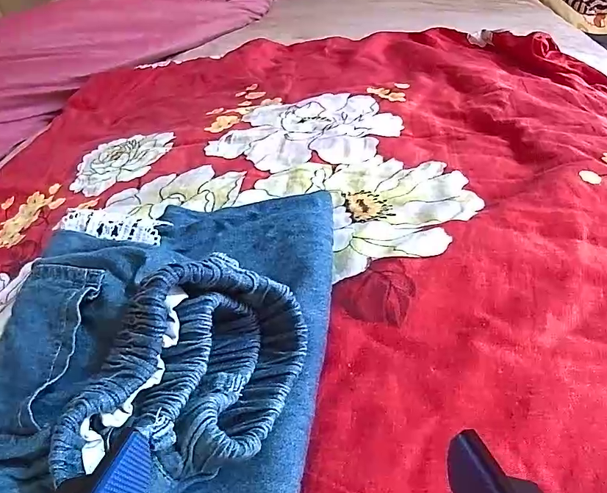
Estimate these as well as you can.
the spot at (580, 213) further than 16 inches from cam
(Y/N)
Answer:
N
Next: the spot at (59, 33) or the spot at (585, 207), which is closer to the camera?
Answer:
the spot at (585, 207)
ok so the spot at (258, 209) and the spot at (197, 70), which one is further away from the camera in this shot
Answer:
the spot at (197, 70)
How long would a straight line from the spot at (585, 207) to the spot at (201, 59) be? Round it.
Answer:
25 inches
